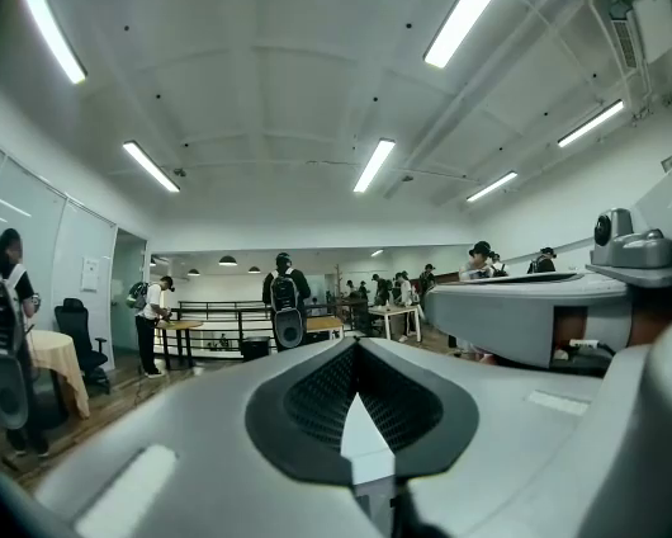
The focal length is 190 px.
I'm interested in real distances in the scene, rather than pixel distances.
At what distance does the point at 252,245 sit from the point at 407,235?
3502 millimetres

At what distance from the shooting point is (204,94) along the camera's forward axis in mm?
1686

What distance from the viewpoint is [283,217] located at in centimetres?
389.5

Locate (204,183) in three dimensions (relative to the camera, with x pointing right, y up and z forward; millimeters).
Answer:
(-2952, 1793, 3586)

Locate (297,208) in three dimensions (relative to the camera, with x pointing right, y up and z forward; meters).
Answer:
(-0.851, 1.284, 3.976)

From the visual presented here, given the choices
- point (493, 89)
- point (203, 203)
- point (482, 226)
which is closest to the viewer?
point (493, 89)

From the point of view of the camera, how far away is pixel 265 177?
144.95 inches

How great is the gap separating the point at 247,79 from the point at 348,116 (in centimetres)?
147.8

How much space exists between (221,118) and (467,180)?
183.77 inches

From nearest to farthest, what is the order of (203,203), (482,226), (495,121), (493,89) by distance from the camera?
1. (493,89)
2. (495,121)
3. (203,203)
4. (482,226)

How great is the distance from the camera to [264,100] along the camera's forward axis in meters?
1.981

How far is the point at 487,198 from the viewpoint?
4.117 m

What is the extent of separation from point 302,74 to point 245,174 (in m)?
2.403

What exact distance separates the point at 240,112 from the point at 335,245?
116.42 inches

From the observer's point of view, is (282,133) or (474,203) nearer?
(282,133)

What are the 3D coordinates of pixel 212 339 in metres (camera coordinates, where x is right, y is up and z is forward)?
(-2.759, -1.617, 3.902)

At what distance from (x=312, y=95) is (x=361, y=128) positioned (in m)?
0.929

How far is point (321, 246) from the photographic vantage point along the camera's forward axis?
13.055 feet

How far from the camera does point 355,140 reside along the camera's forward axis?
2749mm

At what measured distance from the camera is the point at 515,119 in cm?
167.8

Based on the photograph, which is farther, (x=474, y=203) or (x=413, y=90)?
(x=474, y=203)

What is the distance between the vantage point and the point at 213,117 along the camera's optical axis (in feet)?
6.839
